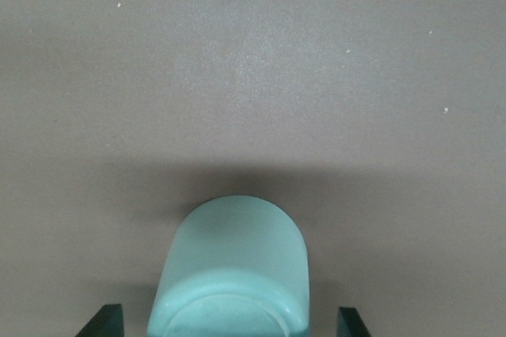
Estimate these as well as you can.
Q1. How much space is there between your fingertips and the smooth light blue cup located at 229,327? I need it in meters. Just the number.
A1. 0.048

